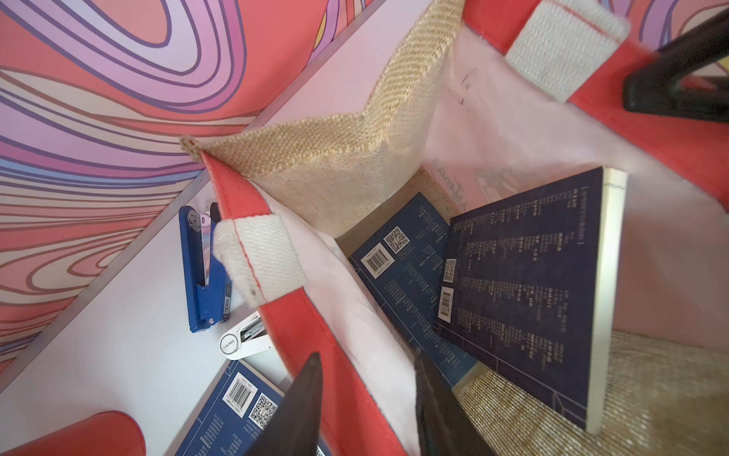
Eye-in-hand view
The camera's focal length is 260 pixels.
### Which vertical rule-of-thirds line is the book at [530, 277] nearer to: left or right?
right

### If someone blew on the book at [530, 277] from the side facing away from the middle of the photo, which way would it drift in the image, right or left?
left

